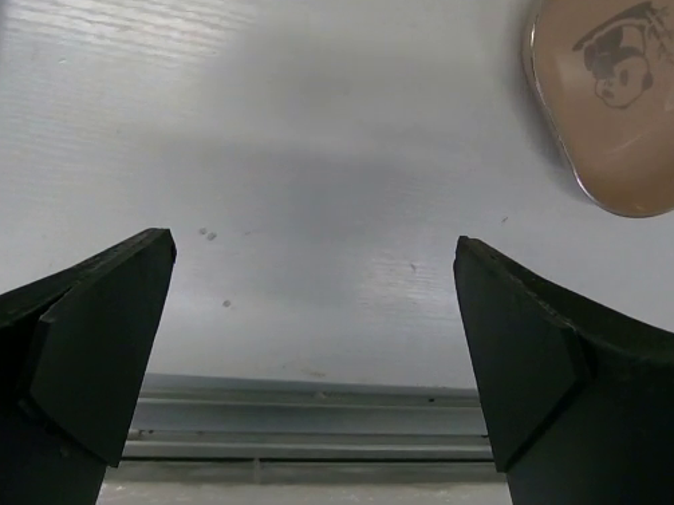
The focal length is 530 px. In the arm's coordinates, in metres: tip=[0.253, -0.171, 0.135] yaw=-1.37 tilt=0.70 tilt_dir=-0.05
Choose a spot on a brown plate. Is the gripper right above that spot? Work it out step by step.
Brown plate: pixel (642, 46)
Spot straight below the gripper: (270, 171)
Offset right in the image ≈ 0.203 m
Offset up in the image ≈ 0.067 m
Image right, in the arm's axes = (cos(yaw), sin(yaw)) = (cos(-1.37), sin(-1.37)) = (0.199, -0.980)
Image up, in the arm's axes = (-sin(yaw), cos(yaw)) = (0.980, 0.199)
Move = offset right · image right + offset up · image up = 0.203 · (0.199, -0.980) + 0.067 · (0.980, 0.199) = (0.106, -0.186) m
Goal = tip + move = (0.253, -0.171) + (0.106, -0.186) = (0.359, -0.357) m
Length of the move = √(0.106² + (-0.186)²) = 0.214 m
Lined up (within 0.02 m)? 0.214 ≥ 0.02, so no
